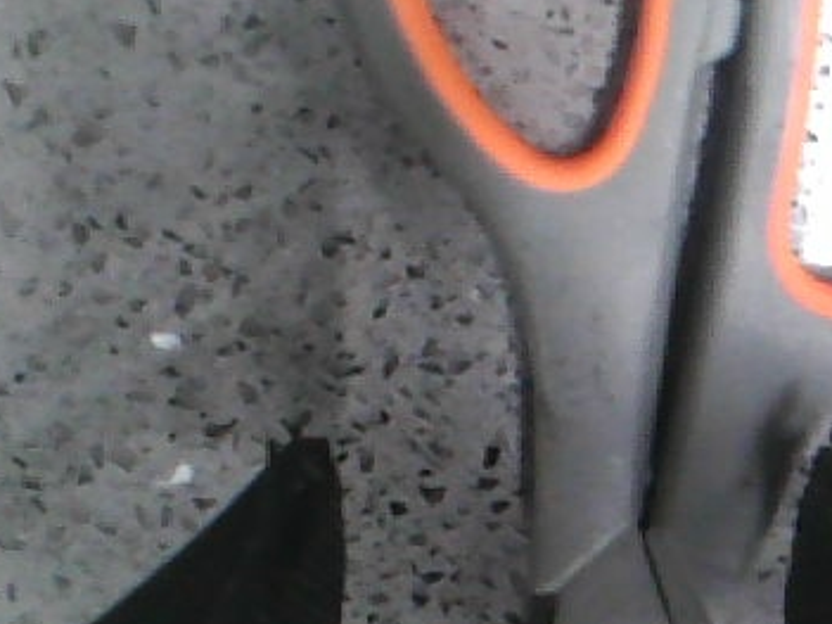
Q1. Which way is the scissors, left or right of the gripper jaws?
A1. right

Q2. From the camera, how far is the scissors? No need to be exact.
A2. 13 cm

